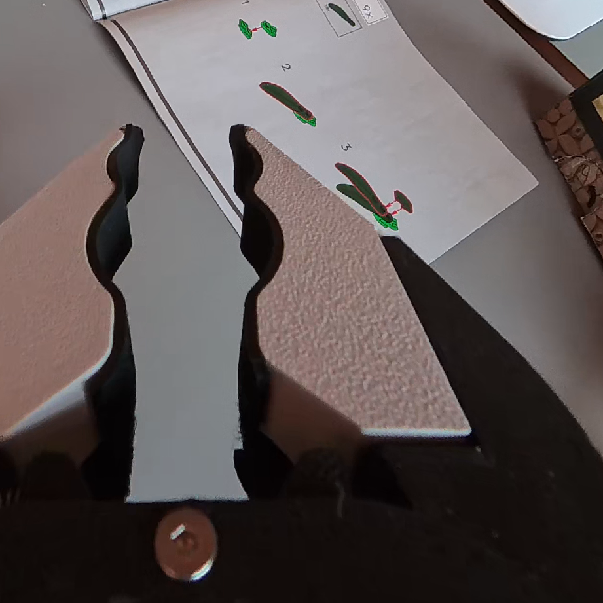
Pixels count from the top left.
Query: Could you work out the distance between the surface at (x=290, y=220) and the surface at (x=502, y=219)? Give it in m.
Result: 0.230
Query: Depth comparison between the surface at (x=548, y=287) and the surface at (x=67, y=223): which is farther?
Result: surface at (x=548, y=287)
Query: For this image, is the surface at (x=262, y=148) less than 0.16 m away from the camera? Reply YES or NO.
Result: YES
